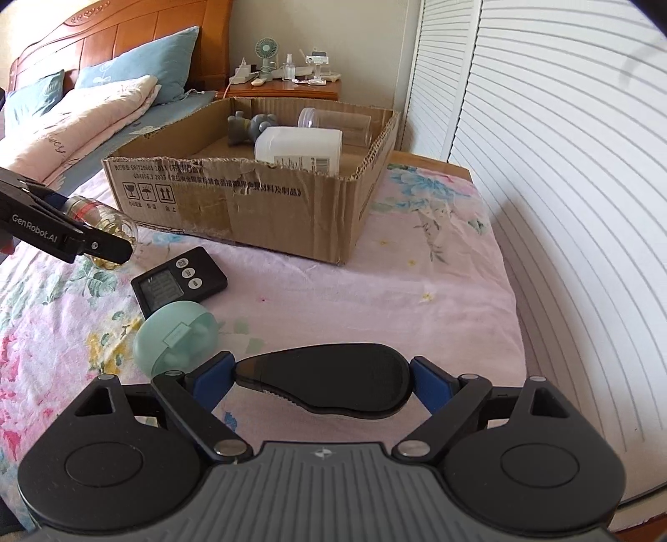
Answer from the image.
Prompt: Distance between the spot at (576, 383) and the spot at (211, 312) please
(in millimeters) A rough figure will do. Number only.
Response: 386

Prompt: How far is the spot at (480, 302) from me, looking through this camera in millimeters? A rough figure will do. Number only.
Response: 219

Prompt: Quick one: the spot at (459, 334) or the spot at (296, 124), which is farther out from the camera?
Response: spot at (296, 124)

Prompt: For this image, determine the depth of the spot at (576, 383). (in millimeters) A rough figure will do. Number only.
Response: 259

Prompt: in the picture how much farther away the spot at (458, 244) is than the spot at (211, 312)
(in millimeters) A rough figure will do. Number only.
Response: 61

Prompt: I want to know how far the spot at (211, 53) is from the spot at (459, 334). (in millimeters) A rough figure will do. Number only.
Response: 1426

